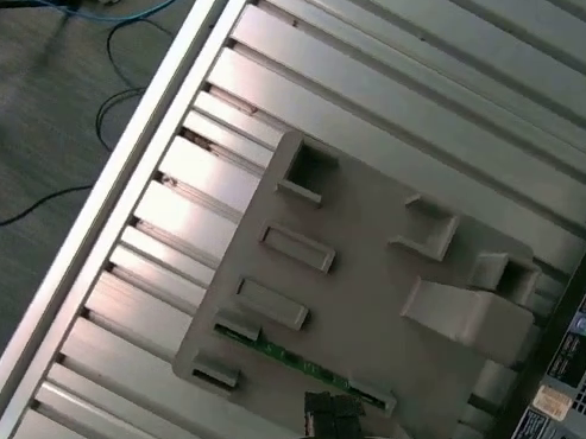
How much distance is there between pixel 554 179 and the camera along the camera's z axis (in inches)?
14.58

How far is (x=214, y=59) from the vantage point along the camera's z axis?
37.6 centimetres

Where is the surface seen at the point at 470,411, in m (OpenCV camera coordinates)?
(0.139, 0.151, 0.360)

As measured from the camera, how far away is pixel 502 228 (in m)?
0.368

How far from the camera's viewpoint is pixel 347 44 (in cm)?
37.7

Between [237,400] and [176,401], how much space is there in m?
0.048

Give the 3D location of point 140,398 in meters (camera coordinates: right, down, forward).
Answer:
(-0.118, 0.139, 0.361)

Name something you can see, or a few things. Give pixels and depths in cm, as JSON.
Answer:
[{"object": "grey tray", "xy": [376, 286], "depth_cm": 35.7}]

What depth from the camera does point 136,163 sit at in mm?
375

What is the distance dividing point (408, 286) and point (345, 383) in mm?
87

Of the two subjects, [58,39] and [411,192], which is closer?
[411,192]

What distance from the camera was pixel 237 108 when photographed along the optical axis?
37.5 centimetres

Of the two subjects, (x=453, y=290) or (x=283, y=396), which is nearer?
(x=453, y=290)

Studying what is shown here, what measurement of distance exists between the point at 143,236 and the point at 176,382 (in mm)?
115

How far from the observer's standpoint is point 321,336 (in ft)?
1.163

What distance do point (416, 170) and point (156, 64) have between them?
1.022 meters

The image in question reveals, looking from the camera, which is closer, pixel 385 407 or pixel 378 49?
pixel 385 407

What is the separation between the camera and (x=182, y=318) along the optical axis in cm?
36.1
